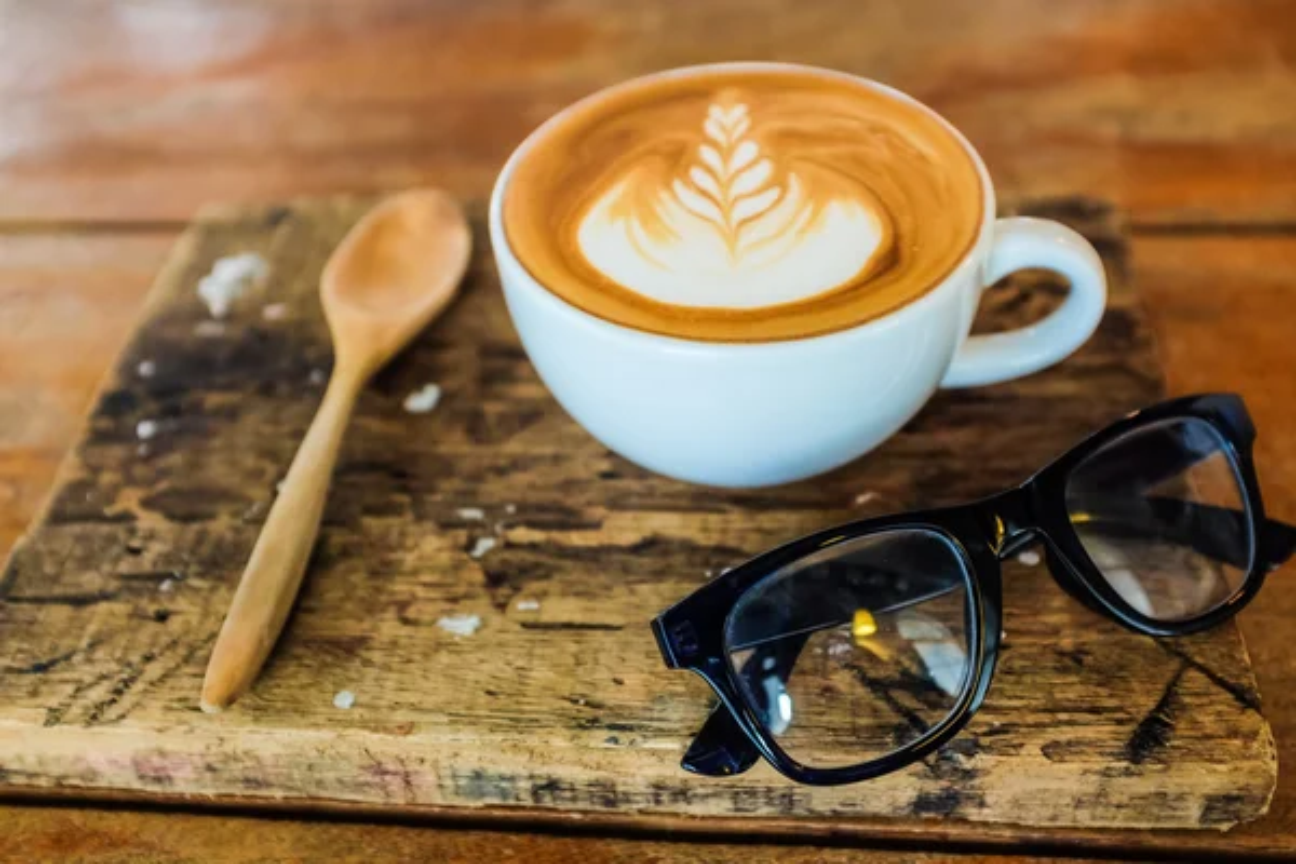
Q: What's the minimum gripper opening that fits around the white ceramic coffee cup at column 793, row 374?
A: 0.109m.
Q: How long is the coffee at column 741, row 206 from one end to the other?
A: 0.098m.
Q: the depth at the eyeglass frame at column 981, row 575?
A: 0.341m.
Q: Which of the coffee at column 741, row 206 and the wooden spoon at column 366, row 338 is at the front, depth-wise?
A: The coffee.
